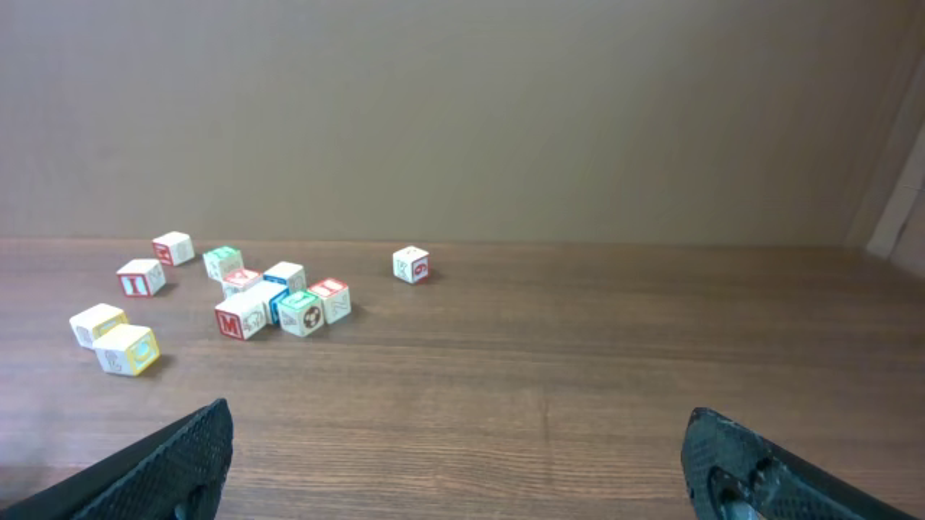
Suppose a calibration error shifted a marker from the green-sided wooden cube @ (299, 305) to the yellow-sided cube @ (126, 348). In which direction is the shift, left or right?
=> left
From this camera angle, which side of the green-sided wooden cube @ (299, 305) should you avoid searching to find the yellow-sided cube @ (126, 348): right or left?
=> right
